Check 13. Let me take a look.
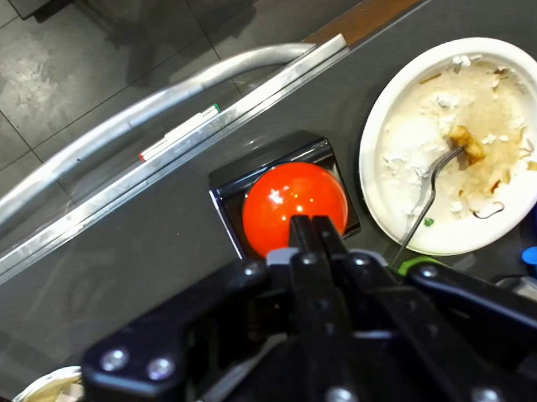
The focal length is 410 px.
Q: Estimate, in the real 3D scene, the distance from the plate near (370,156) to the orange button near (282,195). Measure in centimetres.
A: 13.6 cm
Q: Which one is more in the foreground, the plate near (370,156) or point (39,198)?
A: the plate near (370,156)
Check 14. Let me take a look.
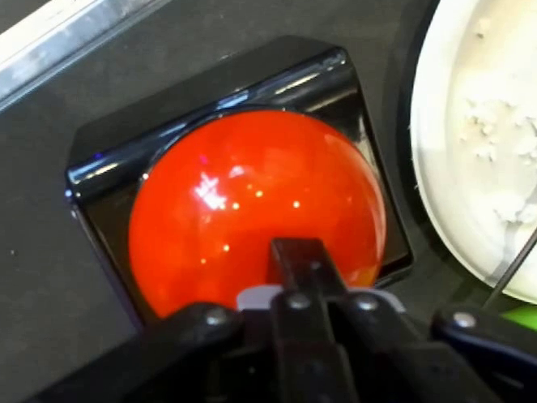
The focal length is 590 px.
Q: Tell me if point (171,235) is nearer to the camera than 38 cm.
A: yes
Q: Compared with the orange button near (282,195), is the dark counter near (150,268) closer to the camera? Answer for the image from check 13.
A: no
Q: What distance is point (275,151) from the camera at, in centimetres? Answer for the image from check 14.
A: 17.9 cm
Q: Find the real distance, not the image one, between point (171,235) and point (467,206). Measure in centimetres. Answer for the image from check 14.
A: 17.4 cm
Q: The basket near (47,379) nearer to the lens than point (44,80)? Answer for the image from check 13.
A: yes
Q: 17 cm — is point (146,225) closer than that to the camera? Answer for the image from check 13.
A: no
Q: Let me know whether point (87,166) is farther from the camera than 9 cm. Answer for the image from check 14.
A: yes
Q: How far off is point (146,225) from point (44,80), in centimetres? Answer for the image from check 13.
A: 92.4 cm
